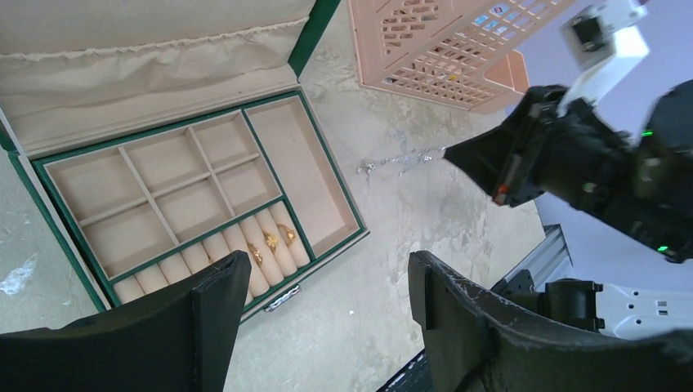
Camera-wise, the point at [409, 78] or the point at [575, 108], which is closer?
(1) the point at [409, 78]
(2) the point at [575, 108]
(2)
depth of the point at [485, 105]
(1) 628 millimeters
(2) 418 millimeters
(3) 942 millimeters
(4) 279 millimeters
(1)
Tell me if the point at [677, 365] is farther away than the point at [97, 204].
(1) Yes
(2) No
(2)
Please tell me the depth of the point at [510, 99] as seen from the camera.
(1) 293 millimeters
(2) 617 millimeters
(2)
Quick sanity check: the point at [354, 265] more than 900 millimeters out from the camera?
(1) No
(2) Yes
(1)
